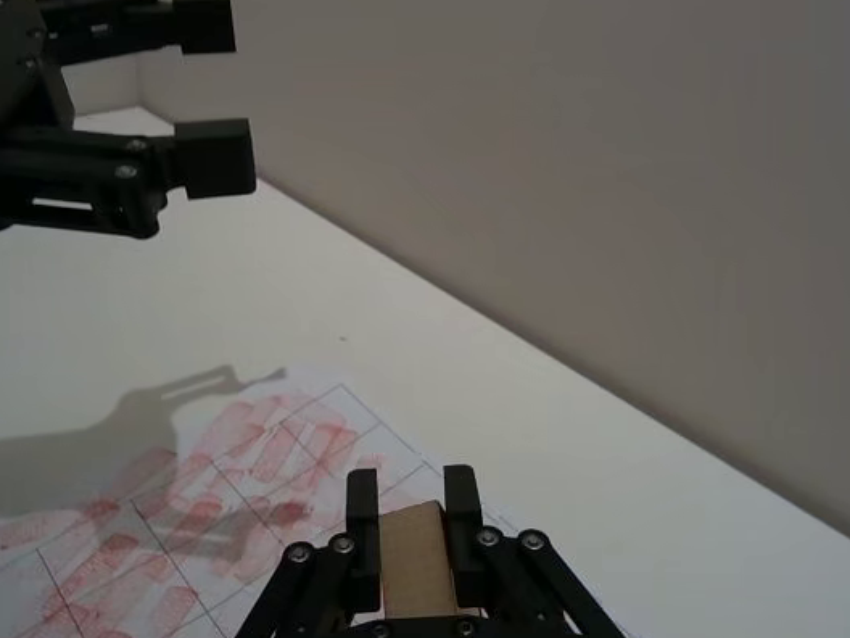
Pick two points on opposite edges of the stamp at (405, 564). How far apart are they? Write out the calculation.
Physical span ≈ 1.5 cm
Endpoints: (382, 569), (446, 557)
Apparent span = sqrt((446 - 382)^2 + (569 - 557)^2) = 65 px
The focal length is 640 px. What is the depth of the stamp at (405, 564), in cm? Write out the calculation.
Distance from the camera = focal length * physical span / apparent span = 640 * 1.5 / 65 = 14.8 cm
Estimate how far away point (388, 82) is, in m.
0.405
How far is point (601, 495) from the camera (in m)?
0.299
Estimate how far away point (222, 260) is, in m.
0.436
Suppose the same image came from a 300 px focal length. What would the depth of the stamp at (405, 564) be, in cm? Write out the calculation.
Distance from the camera = focal length * physical span / apparent span = 300 * 1.5 / 65 = 6.9 cm
